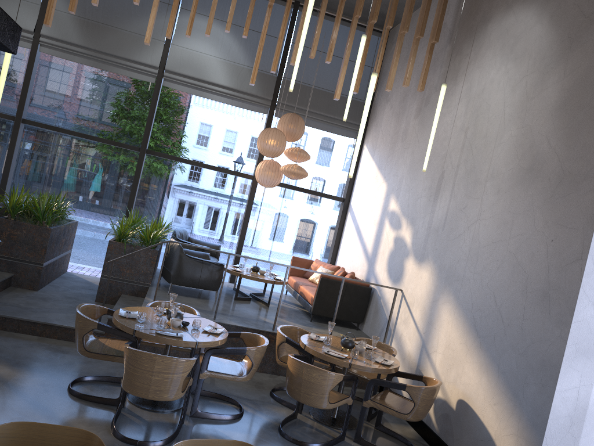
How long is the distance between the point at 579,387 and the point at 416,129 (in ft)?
14.8

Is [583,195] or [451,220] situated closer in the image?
[583,195]

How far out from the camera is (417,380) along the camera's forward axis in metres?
5.37

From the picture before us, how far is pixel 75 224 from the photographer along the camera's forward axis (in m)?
8.71

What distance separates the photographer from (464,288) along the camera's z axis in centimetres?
546

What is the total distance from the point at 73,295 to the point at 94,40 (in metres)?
4.38

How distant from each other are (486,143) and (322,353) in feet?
9.53

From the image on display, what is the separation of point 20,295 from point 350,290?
14.8 ft

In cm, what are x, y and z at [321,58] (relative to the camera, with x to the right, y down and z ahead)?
(46, -308, 968)

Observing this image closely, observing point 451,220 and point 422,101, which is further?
point 422,101

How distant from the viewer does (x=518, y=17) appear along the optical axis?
5642mm

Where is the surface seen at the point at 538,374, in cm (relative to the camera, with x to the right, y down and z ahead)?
(196, 123, 416)

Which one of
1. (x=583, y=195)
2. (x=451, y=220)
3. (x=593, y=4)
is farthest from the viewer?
(x=451, y=220)

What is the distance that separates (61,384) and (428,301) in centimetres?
405

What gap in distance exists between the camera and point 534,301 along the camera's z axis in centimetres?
440

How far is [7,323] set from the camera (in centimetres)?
585

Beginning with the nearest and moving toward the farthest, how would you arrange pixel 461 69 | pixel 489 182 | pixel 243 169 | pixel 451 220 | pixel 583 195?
pixel 583 195 < pixel 489 182 < pixel 451 220 < pixel 461 69 < pixel 243 169

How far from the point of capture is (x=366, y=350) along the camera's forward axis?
5.72m

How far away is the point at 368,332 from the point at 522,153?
369cm

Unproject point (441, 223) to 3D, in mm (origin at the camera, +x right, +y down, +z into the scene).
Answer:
(1761, 11, 6261)

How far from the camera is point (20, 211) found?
7.20 meters

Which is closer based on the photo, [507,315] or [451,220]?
[507,315]

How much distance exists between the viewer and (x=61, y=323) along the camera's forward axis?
6022mm
